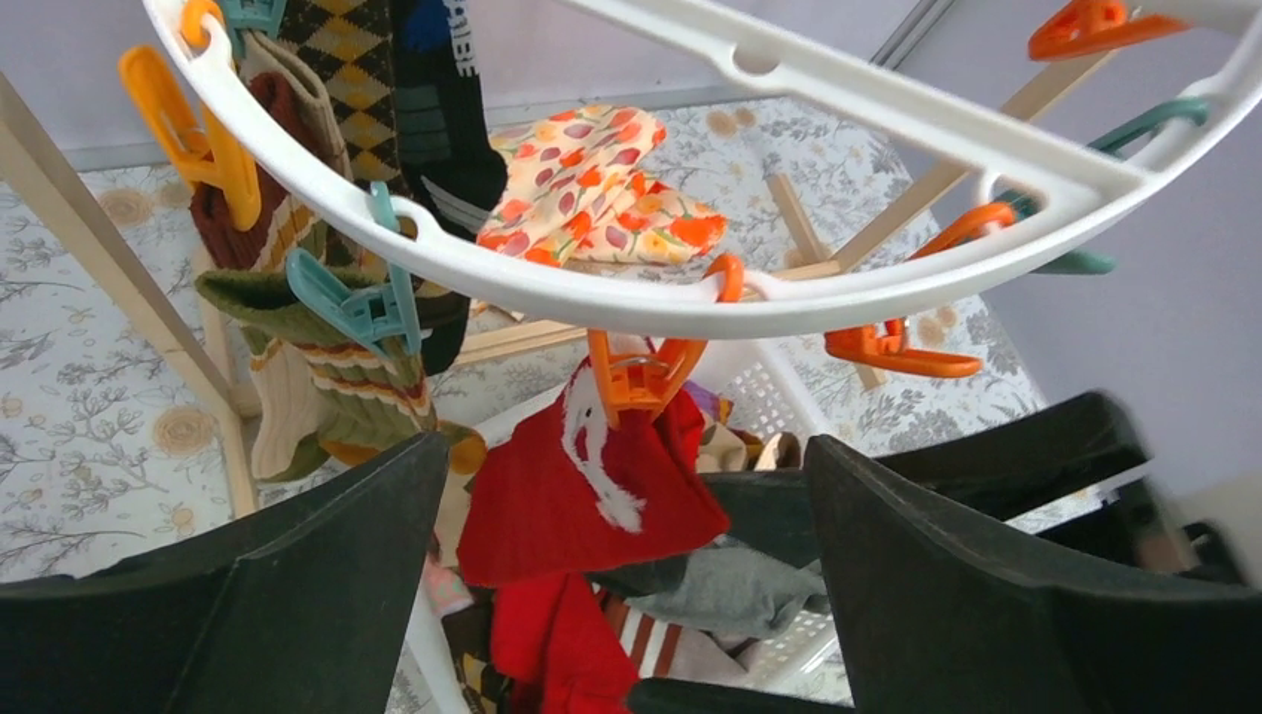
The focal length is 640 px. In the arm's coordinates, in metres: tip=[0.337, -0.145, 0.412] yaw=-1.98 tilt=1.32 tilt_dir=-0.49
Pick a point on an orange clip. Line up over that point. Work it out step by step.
Orange clip: pixel (643, 380)
Going straight down, the gripper lands at: (469, 595)
Offset right in the image ≈ 0.010 m
Offset up in the image ≈ 0.023 m
Image right, in the arm's axes = (cos(yaw), sin(yaw)) = (cos(-1.98), sin(-1.98)) = (-0.398, -0.917)
Image up, in the arm's axes = (-sin(yaw), cos(yaw)) = (0.917, -0.398)
Move = offset right × image right + offset up × image up = 0.010 × (-0.398, -0.917) + 0.023 × (0.917, -0.398) = (0.017, -0.018) m
Goal = tip + move = (0.337, -0.145) + (0.017, -0.018) = (0.354, -0.163) m
Length of the move = √(0.017² + (-0.018)²) = 0.025 m
Already lined up (within 0.02 m)? 0.025 ≥ 0.02, so no
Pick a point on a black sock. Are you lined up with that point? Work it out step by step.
Black sock: pixel (447, 104)
Going straight down, the gripper lands at: (469, 595)
Offset right in the image ≈ -0.061 m
Offset up in the image ≈ 0.248 m
Image right, in the arm's axes = (cos(yaw), sin(yaw)) = (cos(-1.98), sin(-1.98)) = (-0.398, -0.917)
Image up, in the arm's axes = (-sin(yaw), cos(yaw)) = (0.917, -0.398)
Move = offset right × image right + offset up × image up = -0.061 × (-0.398, -0.917) + 0.248 × (0.917, -0.398) = (0.252, -0.043) m
Goal = tip + move = (0.337, -0.145) + (0.252, -0.043) = (0.589, -0.188) m
Length of the move = √(0.252² + (-0.043)²) = 0.256 m
Lined up (within 0.02 m)? 0.256 ≥ 0.02, so no
